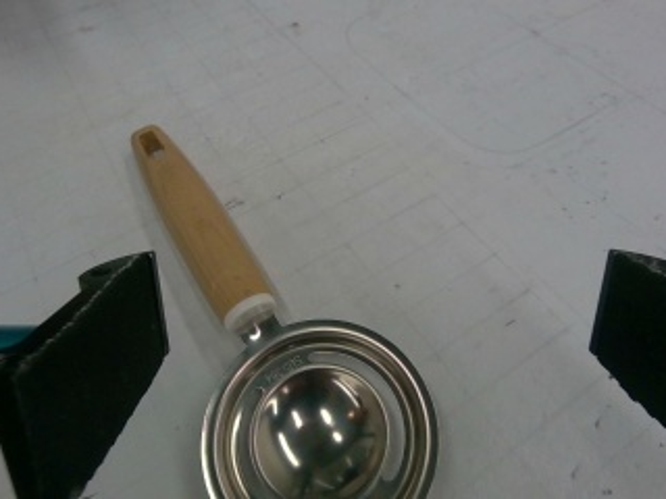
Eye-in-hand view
- Tell which is farther away: the bowl near [321, 414] or the handle near [200, 223].
A) the handle B) the bowl
- A
- Tell which is farther away: point [642, 294] or point [600, 198].
A) point [600, 198] B) point [642, 294]
- A
- Tell which is farther away: point [188, 169] or point [411, 98].
A) point [188, 169] B) point [411, 98]
- B
- Distance of point [404, 215] from the lens?
A) 7.9 inches B) 2.8 inches C) 13.3 inches D) 4.7 inches
- A
- What is the distance between the camera and point [646, 238]?
A) 7.5 inches B) 4.8 inches
- A
- depth from camera for point [483, 258]
A) 18.7 inches B) 7.4 inches C) 11.7 inches D) 29.9 inches
- B
- Tell me how far it is between point [483, 258] and the bowl near [321, 414].
A) 3.6 inches B) 8.0 inches
- A
